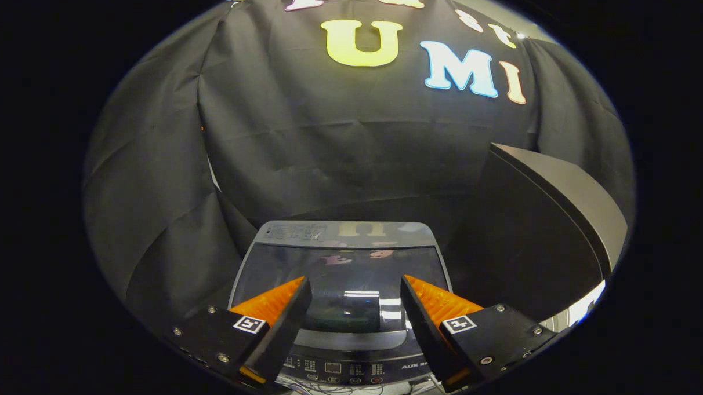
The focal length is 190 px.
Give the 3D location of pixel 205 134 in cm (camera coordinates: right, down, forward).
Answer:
(-40.5, -20.0, 37.9)

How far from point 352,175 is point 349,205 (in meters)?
0.11

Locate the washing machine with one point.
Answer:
[341, 309]

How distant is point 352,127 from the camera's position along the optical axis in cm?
49.2

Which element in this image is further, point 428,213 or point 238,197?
point 428,213

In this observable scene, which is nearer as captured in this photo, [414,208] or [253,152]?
[253,152]

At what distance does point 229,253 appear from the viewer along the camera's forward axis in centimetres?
51.3

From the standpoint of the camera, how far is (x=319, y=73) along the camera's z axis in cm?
39.9

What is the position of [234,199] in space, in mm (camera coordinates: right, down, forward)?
(-351, 5, 490)

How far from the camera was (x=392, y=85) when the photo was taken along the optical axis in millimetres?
436

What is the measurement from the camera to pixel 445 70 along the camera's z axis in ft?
1.31

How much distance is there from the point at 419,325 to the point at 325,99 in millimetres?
541

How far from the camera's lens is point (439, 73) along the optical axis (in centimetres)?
40.6

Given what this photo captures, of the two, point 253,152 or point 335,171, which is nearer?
point 253,152

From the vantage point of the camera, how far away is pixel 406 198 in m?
0.61

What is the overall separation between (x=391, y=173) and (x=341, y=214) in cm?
21.8

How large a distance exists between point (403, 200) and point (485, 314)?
0.57m

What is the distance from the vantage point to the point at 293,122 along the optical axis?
0.45m
